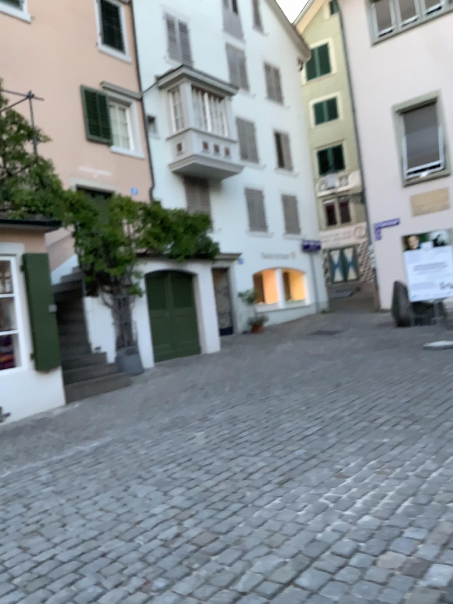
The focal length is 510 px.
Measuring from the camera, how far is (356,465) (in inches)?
148

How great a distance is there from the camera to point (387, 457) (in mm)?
3842

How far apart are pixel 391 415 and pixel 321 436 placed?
0.80 metres

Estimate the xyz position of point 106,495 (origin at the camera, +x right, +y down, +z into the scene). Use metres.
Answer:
(-0.88, 1.47, 3.74)

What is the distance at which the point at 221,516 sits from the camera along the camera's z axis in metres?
3.14

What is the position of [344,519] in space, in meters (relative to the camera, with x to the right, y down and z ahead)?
(0.69, 1.29, 2.93)

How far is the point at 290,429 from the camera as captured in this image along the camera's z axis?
4879mm

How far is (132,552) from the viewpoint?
283 centimetres

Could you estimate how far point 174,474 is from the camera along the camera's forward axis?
3.98 m

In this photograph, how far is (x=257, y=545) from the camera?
275 centimetres

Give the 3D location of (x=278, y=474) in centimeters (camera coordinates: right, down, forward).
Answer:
(39, 132, 374)

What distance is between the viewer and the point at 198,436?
4.94 meters

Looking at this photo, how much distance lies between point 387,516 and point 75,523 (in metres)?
1.96

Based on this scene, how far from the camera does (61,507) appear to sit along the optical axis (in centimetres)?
364
